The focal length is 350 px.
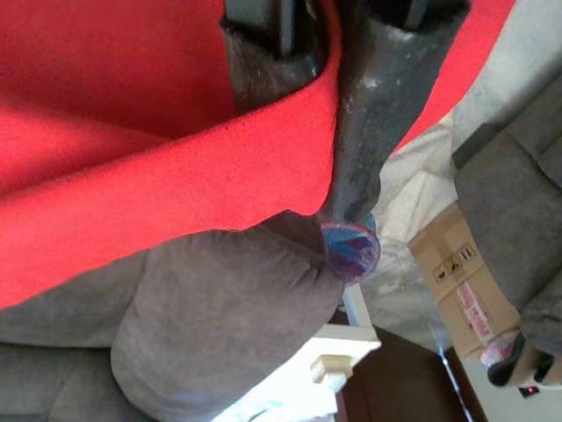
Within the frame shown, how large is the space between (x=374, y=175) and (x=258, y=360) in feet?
1.674

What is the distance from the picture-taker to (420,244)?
1203 millimetres

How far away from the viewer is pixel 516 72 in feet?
2.760

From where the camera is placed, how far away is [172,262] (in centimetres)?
45.0

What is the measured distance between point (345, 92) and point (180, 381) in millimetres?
643

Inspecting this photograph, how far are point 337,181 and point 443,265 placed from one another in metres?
1.160

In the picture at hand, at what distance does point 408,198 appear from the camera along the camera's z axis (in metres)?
1.099

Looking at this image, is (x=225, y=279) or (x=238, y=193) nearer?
(x=238, y=193)

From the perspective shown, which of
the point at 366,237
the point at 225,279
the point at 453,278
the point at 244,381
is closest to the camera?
the point at 225,279

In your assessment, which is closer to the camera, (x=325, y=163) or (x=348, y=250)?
(x=325, y=163)

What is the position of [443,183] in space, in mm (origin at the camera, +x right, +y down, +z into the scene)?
(500, -102, 1071)

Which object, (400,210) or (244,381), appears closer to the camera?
(244,381)

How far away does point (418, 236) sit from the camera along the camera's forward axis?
121.8 cm

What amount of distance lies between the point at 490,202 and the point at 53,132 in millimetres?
934

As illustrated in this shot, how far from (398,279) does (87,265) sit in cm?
145.8

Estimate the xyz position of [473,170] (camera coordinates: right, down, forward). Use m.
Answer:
(0.493, -0.116, 0.887)

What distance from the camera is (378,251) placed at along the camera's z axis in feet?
2.847

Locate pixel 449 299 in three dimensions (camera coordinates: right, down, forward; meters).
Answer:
(0.513, 0.258, 1.062)

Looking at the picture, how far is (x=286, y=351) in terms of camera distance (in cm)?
52.0

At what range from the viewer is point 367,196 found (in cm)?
7.6

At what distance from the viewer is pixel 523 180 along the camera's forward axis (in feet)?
2.536

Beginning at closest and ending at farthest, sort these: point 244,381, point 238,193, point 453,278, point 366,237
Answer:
point 238,193, point 244,381, point 366,237, point 453,278

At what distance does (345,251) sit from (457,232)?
0.417m
